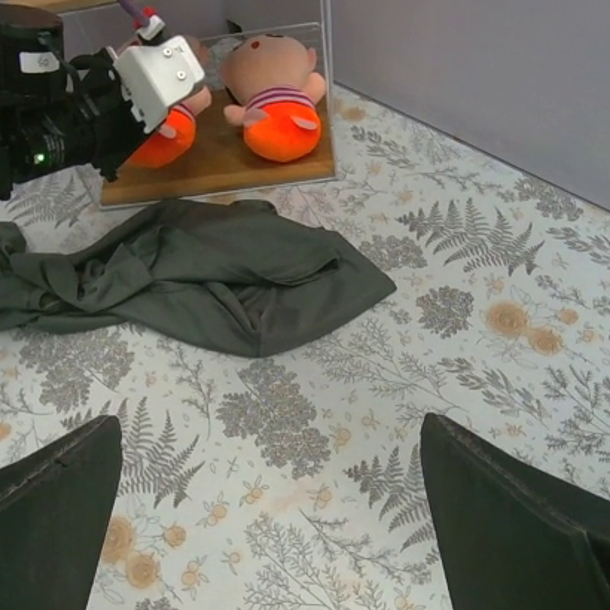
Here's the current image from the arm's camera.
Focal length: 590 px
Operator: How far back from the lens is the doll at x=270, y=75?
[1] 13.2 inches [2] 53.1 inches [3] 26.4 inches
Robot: [3]
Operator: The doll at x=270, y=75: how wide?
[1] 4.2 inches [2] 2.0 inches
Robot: [1]
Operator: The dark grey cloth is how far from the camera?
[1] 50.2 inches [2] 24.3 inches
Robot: [2]
